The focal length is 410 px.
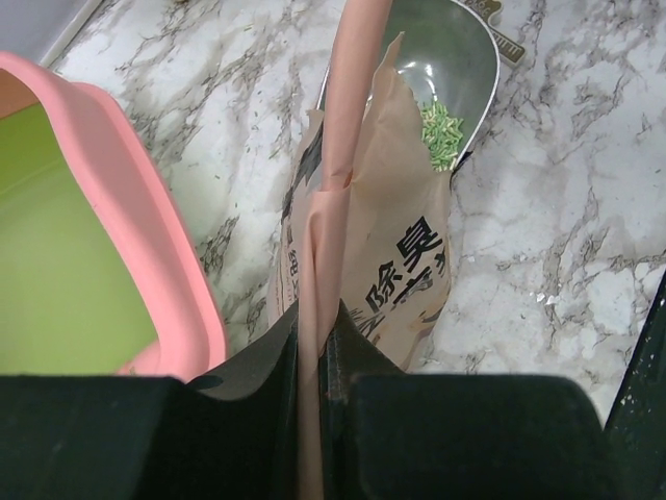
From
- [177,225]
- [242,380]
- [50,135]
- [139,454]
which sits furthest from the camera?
[50,135]

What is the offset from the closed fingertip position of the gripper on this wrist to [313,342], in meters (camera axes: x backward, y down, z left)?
(0.043, 0.004, -0.001)

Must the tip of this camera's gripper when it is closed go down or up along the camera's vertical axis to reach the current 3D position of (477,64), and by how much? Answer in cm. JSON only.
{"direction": "up", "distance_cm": 11.3}

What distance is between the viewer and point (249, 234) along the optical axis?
1.349 feet

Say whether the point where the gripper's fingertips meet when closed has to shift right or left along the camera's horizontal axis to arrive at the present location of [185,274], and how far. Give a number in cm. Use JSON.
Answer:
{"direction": "left", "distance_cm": 11.0}

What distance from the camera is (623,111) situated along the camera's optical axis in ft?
1.307

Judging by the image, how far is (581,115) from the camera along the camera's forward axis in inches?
15.86

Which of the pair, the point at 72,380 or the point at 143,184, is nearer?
the point at 72,380

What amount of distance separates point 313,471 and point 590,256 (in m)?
0.354

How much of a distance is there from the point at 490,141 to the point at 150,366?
366 millimetres

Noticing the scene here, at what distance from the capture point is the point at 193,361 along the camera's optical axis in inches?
11.29

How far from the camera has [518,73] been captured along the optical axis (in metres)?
0.424

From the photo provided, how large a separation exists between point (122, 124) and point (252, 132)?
0.130m

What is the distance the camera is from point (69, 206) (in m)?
0.441

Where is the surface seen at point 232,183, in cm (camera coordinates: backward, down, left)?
(-43.0, -7.5, 11.0)

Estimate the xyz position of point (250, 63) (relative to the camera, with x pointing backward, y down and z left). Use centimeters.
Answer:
(-47.2, -22.4, 10.1)

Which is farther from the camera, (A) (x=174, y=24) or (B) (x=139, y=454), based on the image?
(A) (x=174, y=24)

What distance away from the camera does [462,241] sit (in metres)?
0.383

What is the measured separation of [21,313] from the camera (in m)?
0.412

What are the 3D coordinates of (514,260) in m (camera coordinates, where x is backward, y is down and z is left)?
(-0.372, 0.005, -0.163)

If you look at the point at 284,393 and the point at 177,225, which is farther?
the point at 177,225

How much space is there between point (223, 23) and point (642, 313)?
542 millimetres

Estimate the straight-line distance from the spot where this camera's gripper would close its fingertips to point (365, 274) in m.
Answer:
0.030

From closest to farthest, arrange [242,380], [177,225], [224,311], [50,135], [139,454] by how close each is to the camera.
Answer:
[139,454], [242,380], [177,225], [224,311], [50,135]

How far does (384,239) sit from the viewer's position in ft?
0.548

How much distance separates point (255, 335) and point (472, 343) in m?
0.197
